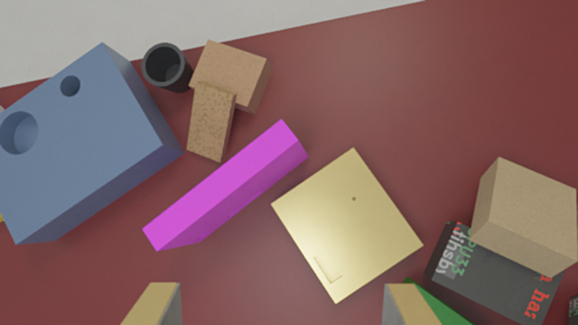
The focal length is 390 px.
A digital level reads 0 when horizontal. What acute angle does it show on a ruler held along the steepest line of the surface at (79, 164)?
about 0 deg
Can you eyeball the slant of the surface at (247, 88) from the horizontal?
about 0 deg
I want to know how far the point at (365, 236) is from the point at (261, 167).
about 0.142 metres
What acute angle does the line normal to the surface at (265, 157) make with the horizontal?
about 89 deg
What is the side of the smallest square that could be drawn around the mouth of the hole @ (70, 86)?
about 0.026 metres
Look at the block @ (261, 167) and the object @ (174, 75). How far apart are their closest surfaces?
about 0.130 metres
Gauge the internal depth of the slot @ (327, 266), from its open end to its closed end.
about 0.007 metres
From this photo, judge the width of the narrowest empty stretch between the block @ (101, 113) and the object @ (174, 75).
about 0.018 metres
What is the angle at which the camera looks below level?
about 79 deg
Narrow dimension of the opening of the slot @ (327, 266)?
about 0.015 metres
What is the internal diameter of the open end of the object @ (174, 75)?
about 0.043 metres
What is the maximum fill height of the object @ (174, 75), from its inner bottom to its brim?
about 0.041 metres
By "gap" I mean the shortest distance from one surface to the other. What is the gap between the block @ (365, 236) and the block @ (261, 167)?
about 0.020 metres
